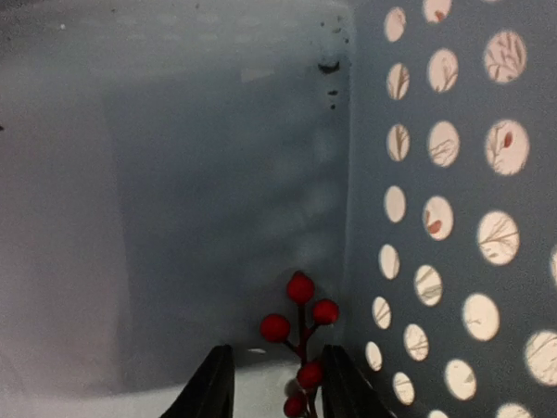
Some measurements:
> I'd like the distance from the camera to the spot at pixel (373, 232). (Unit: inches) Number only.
3.2
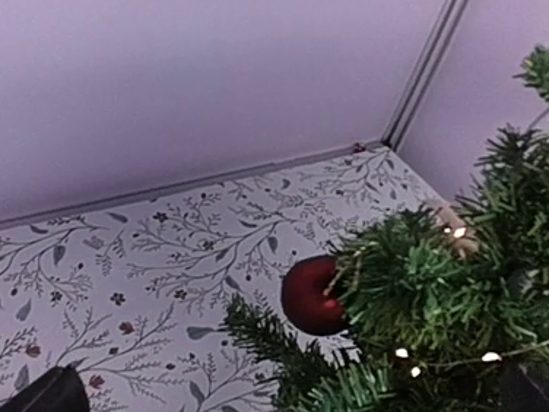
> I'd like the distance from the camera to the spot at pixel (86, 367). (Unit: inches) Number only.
18.6
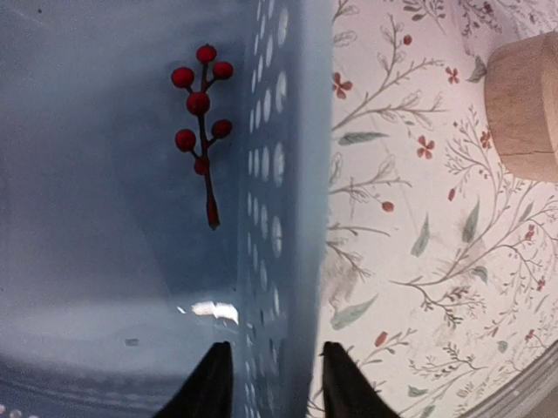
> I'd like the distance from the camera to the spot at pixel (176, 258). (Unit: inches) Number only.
5.1
